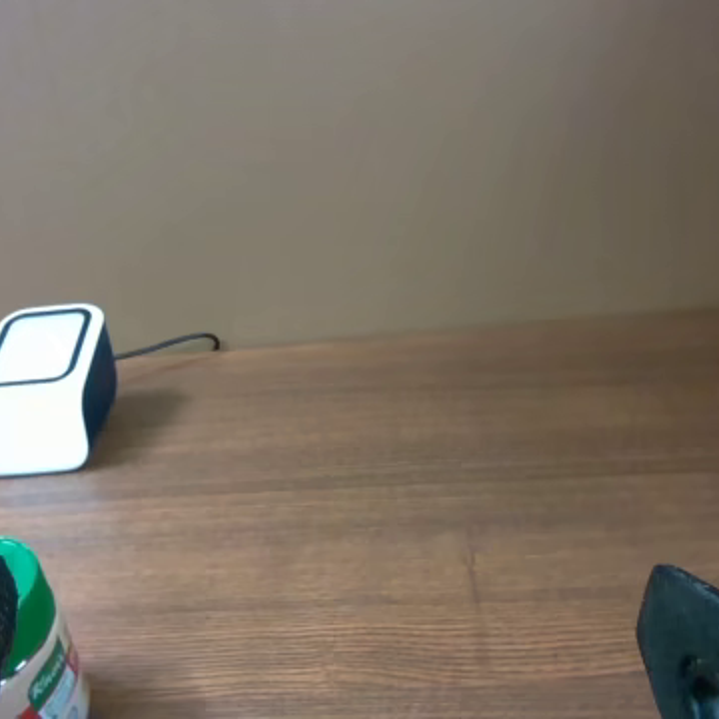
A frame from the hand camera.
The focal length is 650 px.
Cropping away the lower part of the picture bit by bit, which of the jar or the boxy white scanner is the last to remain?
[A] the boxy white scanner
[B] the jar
[A]
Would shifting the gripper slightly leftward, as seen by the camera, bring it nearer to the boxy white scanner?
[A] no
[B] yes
[B]
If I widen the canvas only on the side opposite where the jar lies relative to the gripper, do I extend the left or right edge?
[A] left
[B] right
[B]
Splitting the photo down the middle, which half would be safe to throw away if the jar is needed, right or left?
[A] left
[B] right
[B]
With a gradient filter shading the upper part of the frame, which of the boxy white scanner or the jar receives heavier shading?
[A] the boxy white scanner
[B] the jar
[A]
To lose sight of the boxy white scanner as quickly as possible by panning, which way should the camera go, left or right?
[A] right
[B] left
[A]
